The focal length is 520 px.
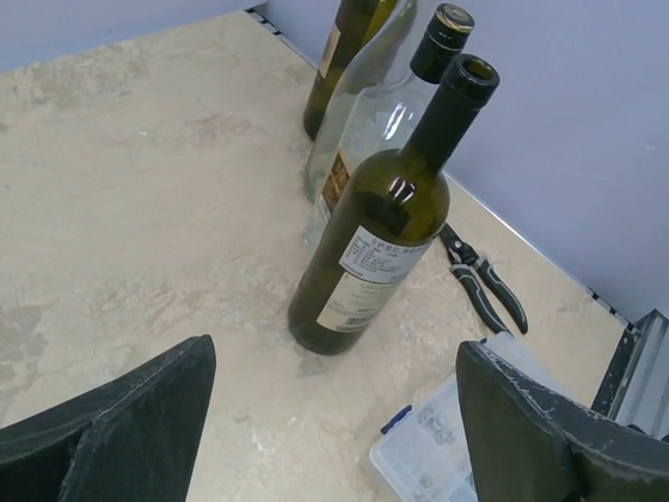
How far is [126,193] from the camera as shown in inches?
20.58

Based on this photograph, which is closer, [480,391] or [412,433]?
[480,391]

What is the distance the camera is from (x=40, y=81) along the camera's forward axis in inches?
22.67

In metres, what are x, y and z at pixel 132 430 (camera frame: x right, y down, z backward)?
(-0.037, 0.033, -0.096)

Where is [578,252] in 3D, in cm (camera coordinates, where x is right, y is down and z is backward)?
(33.6, 0.3, -69.1)

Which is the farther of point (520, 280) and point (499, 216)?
point (499, 216)

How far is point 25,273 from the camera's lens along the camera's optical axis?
1.451 feet

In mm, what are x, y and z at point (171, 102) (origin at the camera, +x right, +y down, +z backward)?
(-191, -174, -620)

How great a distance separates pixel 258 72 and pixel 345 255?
1.405 feet

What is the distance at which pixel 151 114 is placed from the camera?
59.7 cm

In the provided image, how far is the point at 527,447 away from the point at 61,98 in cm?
61.5

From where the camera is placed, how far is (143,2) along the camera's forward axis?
0.657 meters

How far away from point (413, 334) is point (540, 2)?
1.327 ft

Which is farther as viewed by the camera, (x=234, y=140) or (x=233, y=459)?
(x=234, y=140)

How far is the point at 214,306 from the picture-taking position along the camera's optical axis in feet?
1.568

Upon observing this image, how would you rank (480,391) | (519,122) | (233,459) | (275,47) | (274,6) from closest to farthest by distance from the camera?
(480,391) → (233,459) → (519,122) → (275,47) → (274,6)

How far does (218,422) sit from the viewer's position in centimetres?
41.7

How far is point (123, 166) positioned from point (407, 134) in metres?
0.309

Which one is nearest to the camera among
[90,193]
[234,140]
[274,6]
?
[90,193]

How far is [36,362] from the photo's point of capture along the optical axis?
0.403m

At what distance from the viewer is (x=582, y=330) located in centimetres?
61.1

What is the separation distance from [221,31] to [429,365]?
1.767ft

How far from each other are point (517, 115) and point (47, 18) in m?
0.559
